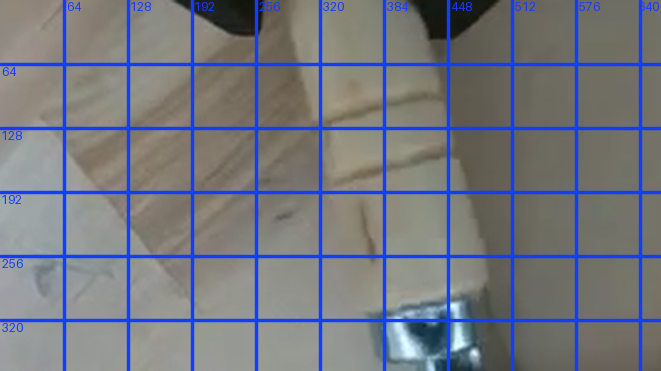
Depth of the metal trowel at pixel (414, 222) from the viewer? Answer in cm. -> ~9.1 cm
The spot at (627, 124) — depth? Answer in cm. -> ~10.5 cm
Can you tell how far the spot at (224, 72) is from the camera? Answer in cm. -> ~11.7 cm
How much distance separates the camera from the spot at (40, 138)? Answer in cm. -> ~12.6 cm
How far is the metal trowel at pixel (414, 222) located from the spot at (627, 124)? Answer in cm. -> ~3.6 cm
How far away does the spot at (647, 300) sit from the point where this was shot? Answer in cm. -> ~10.3 cm
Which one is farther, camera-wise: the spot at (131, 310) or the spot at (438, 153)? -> The spot at (131, 310)
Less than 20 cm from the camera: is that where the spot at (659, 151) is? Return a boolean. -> True
